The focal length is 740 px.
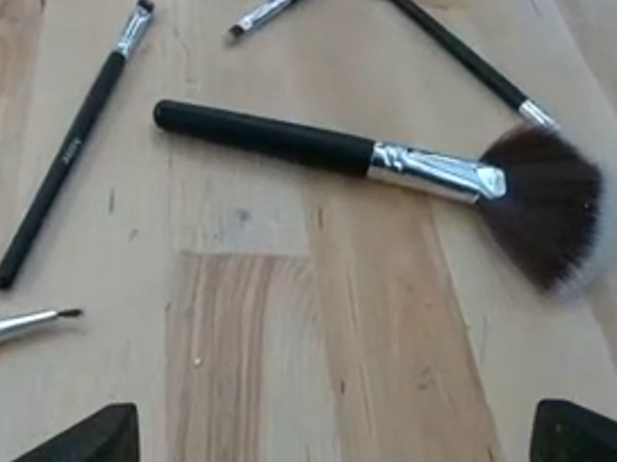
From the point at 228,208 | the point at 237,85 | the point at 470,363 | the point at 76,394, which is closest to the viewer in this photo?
the point at 76,394

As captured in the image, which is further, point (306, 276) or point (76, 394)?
point (306, 276)

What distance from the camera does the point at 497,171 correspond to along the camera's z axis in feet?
0.799

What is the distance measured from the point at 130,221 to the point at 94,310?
0.107ft

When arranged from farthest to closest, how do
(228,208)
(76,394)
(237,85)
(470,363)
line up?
1. (237,85)
2. (228,208)
3. (470,363)
4. (76,394)

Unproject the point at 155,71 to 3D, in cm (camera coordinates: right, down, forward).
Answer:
(-5.3, -5.5, 26.0)

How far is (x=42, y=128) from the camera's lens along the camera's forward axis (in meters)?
0.232

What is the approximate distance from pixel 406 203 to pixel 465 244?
0.023 meters

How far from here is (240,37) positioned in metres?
0.282

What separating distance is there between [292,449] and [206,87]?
136 millimetres

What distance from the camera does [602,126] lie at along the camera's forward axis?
0.949 feet

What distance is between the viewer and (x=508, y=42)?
0.316 meters

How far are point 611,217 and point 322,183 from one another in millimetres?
100

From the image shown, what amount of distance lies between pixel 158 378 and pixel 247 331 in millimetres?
28

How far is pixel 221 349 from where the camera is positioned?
191 millimetres

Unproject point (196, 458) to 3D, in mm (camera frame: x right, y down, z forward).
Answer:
(-27, 54, 169)

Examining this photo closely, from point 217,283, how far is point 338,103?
93 millimetres

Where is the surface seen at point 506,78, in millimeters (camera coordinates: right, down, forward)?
(77, -59, 298)

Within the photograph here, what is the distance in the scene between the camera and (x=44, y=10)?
271mm

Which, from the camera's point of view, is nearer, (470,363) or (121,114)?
(470,363)

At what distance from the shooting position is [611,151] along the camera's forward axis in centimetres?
28.0

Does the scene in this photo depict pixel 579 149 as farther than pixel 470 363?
Yes

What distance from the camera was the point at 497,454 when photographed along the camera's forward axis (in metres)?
0.186
